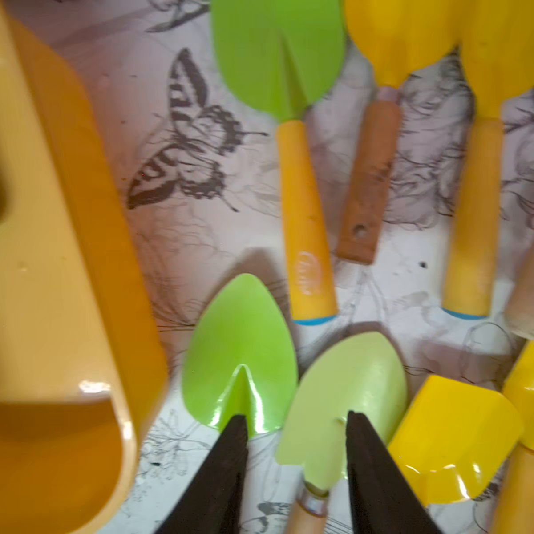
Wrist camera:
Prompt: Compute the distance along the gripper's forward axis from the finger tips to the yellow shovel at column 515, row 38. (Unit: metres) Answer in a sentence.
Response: In the gripper's forward direction, the gap from the tips to the yellow shovel at column 515, row 38 measures 0.131 m.

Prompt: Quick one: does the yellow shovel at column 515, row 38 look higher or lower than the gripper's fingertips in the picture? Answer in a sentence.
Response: The yellow shovel at column 515, row 38 is higher in the picture.

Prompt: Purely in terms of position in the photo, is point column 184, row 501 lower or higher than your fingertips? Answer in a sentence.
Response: In the photo, point column 184, row 501 appears lower than the fingertips.

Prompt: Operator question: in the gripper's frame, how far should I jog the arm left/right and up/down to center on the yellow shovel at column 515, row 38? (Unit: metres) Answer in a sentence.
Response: To line the gripper up with the yellow shovel at column 515, row 38 in its own frame, it should move 0.114 m to the right and 0.116 m up.

